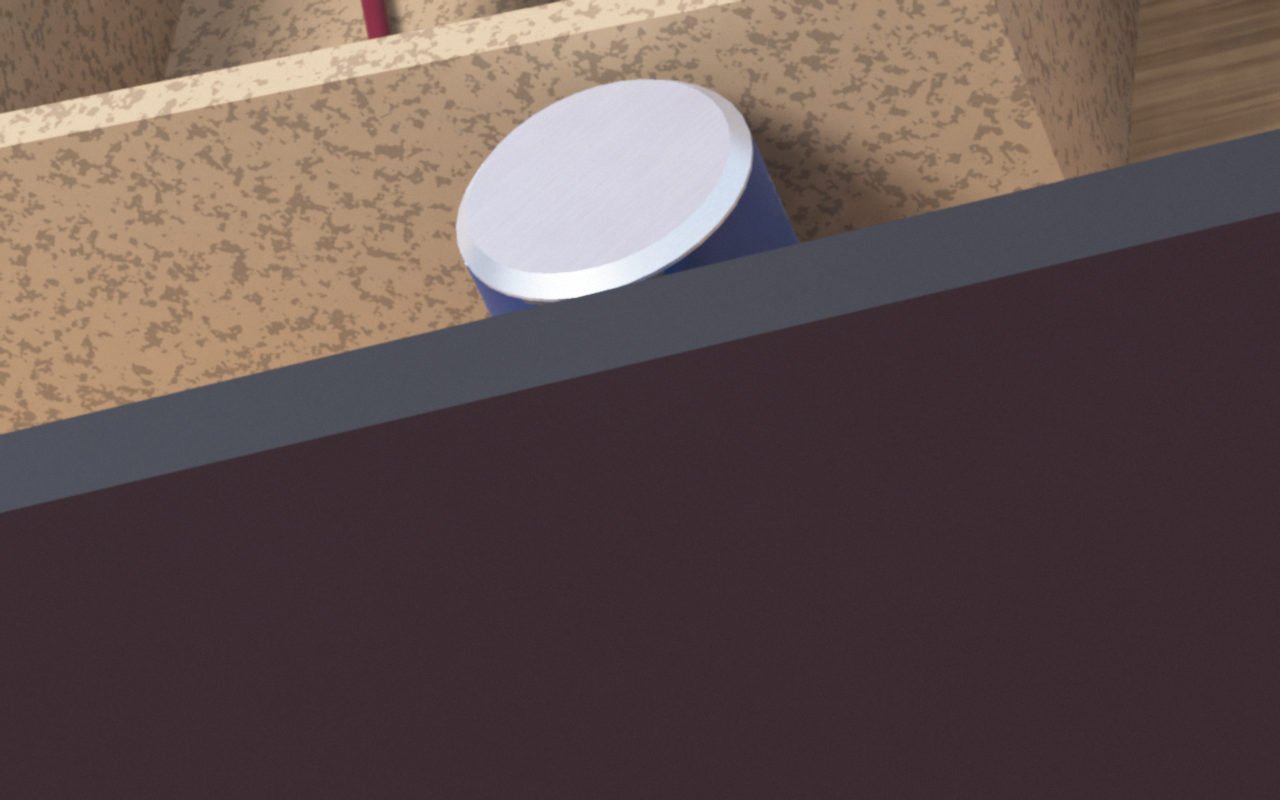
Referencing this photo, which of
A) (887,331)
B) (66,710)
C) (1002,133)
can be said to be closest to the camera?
(887,331)

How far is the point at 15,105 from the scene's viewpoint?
155.0 centimetres

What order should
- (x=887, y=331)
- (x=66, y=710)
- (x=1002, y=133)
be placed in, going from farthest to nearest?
1. (x=1002, y=133)
2. (x=66, y=710)
3. (x=887, y=331)

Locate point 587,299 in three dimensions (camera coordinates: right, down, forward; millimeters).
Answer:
(-9, -17, 976)

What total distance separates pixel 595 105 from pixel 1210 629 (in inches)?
16.85

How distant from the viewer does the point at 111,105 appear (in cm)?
144.7

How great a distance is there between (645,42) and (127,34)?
27.0cm

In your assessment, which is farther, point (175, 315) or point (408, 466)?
point (175, 315)

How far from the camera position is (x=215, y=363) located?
1495mm

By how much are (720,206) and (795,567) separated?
1.230 feet

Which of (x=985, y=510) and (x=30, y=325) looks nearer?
(x=985, y=510)

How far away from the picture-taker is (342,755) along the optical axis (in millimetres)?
1027

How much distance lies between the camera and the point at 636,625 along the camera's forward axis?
3.288 feet

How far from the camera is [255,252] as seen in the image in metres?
1.466

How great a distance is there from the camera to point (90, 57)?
1.604 m

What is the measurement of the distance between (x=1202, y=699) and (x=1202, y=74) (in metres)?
0.515

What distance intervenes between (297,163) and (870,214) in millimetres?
142

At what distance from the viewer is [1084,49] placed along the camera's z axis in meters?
1.464

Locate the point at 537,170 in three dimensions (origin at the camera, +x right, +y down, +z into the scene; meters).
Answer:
(-0.024, -0.054, 1.387)

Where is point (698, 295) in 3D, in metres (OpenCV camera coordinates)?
(0.010, -0.017, 0.967)

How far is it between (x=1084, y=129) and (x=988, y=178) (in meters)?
0.039

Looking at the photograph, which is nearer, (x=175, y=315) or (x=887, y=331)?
(x=887, y=331)

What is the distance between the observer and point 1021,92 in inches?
55.19
